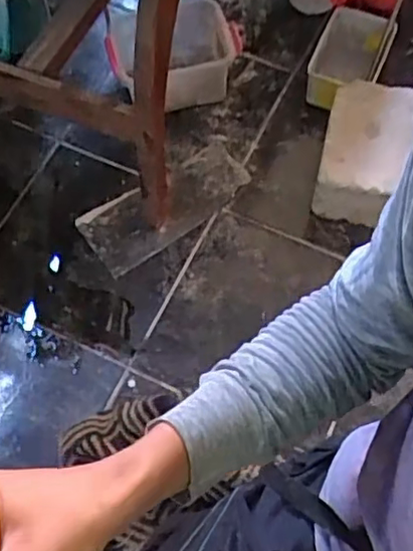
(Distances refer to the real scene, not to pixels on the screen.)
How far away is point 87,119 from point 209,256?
262mm

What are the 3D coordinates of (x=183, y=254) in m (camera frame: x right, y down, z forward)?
(-0.036, -0.031, 0.996)

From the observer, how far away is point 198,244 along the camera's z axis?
3.270 feet

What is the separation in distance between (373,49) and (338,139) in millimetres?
273

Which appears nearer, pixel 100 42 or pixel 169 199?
pixel 169 199

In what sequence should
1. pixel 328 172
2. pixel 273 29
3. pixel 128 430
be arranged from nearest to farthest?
pixel 128 430, pixel 328 172, pixel 273 29

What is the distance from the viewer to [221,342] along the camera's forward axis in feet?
3.03

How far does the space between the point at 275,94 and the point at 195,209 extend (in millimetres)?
264

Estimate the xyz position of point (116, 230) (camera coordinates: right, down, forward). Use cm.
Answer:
(-14.1, -6.8, 101.2)

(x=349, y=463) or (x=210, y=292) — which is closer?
(x=349, y=463)

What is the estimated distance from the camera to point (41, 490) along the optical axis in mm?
337

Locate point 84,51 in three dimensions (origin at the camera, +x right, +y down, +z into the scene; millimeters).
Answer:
(-206, -377, 1136)

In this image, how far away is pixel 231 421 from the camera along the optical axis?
1.297 feet

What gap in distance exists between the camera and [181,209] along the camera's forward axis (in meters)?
1.01

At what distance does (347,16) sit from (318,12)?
70mm

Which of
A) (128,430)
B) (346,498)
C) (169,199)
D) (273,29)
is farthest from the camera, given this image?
(273,29)

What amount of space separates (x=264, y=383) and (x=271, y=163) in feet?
2.23

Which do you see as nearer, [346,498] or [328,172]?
[346,498]

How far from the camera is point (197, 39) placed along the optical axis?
3.465 ft

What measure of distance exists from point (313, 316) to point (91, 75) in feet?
2.70

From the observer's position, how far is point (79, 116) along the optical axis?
2.863 feet

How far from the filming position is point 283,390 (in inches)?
16.48

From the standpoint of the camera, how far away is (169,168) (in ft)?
3.42
